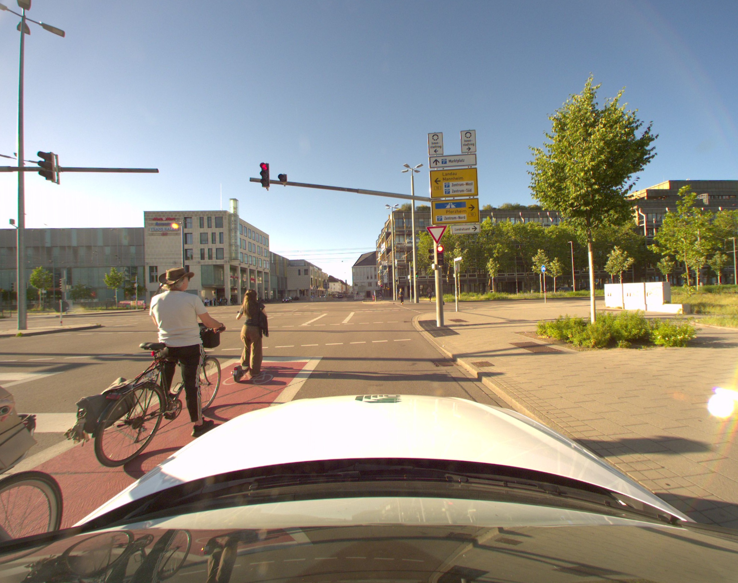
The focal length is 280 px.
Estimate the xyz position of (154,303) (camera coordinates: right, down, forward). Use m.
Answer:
(-2.29, 0.14, 2.88)

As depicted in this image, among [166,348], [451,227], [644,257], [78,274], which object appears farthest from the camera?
[644,257]

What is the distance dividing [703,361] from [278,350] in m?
8.49

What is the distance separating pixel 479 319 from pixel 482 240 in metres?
55.6

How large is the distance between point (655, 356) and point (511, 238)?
62340 millimetres

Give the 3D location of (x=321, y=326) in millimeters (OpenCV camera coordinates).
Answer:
(-2324, 1578, 12188)

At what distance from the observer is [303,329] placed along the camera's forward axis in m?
11.4

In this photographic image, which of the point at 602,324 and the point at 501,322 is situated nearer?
the point at 602,324

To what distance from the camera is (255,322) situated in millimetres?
5187

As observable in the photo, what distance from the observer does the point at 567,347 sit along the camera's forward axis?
621 cm

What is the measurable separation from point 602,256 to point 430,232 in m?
68.7

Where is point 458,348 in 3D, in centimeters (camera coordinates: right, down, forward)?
(211, 145, 689)

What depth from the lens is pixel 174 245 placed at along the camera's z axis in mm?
60746

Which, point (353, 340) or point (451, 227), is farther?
point (451, 227)

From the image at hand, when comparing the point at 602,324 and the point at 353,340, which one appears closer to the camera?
the point at 602,324

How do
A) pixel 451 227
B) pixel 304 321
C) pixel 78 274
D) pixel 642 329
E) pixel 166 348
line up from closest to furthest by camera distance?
pixel 166 348 < pixel 642 329 < pixel 451 227 < pixel 304 321 < pixel 78 274

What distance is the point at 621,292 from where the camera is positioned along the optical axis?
15364 millimetres

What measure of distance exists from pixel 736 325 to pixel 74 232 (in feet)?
300

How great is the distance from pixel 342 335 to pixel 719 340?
30.7 feet

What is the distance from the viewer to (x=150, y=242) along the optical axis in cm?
6033

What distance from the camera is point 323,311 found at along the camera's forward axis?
2171 cm

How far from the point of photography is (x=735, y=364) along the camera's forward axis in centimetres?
441

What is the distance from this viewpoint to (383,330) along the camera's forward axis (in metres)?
10.5
